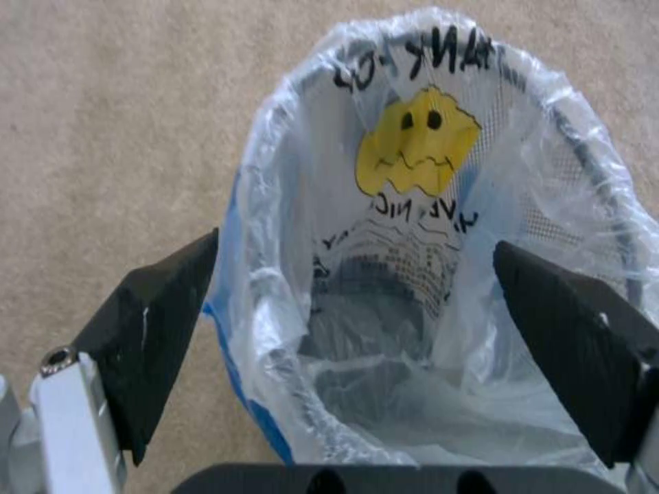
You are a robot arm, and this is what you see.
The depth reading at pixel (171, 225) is 44 centimetres.
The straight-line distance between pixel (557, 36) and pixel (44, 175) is 92 centimetres.
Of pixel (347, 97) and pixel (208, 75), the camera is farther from pixel (208, 75).
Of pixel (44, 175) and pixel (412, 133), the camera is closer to pixel (412, 133).
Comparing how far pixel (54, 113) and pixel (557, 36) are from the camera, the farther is pixel (557, 36).
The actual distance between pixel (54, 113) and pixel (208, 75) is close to 23 centimetres.
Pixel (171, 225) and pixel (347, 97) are 29 centimetres apart.
